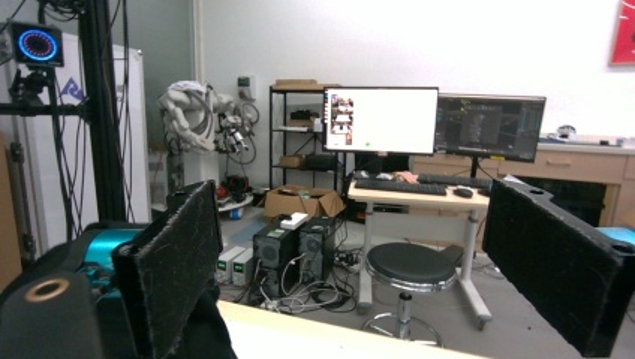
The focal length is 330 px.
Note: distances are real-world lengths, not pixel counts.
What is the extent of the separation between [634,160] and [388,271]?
2.080m

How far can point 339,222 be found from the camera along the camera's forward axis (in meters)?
3.043

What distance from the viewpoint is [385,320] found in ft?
4.992

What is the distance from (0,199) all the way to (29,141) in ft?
1.073

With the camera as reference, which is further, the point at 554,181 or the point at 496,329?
the point at 554,181

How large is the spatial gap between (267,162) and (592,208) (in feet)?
9.537

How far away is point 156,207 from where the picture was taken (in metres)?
2.927

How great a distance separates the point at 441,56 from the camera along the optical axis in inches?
113.83

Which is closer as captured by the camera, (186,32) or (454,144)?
(454,144)

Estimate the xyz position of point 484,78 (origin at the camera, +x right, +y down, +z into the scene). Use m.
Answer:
(1.444, -0.870, 2.799)

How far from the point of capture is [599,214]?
2.210 metres

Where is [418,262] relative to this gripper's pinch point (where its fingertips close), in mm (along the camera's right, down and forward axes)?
(360, 298, 1071)

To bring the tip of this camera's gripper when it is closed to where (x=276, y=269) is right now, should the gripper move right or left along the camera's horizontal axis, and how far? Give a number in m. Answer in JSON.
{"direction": "left", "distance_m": 0.230}

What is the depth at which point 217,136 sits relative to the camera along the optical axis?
10.320ft

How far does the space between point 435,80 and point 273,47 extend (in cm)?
169.4

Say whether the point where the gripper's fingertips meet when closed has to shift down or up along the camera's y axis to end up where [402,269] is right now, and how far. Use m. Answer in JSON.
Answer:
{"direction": "down", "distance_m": 0.307}

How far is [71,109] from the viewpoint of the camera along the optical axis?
125.8 cm

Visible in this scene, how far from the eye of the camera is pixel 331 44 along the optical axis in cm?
322.7

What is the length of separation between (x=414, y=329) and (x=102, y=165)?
1.606 m

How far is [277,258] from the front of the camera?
5.683 feet

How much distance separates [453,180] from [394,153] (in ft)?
1.146

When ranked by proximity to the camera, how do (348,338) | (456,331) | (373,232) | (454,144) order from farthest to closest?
1. (373,232)
2. (454,144)
3. (456,331)
4. (348,338)

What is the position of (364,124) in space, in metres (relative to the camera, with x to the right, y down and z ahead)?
(0.264, -0.303, 1.823)

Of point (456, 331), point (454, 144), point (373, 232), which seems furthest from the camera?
point (373, 232)

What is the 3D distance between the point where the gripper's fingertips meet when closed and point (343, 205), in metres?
3.008

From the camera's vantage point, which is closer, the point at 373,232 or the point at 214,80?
the point at 373,232

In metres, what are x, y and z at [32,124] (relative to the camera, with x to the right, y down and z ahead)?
(-1.443, -0.274, 1.634)
